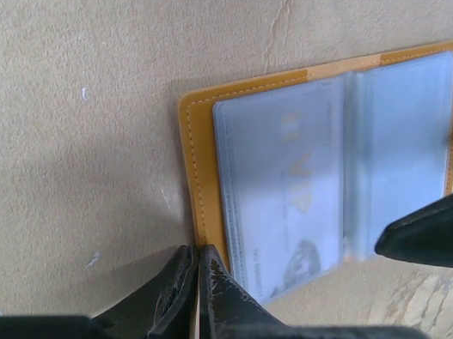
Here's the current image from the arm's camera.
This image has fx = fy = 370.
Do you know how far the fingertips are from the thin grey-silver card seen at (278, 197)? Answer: 41 millimetres
